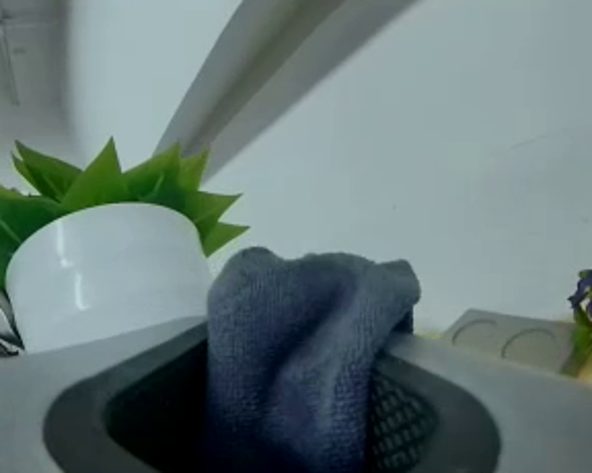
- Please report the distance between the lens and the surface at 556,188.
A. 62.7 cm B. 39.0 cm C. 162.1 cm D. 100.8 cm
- B
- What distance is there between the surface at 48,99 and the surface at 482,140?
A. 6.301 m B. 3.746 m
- B
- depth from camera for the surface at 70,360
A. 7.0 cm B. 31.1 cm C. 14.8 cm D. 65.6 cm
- A
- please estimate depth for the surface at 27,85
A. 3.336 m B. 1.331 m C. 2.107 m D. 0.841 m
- C
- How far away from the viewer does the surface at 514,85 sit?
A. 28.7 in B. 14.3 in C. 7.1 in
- B
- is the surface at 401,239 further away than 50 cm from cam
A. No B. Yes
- B
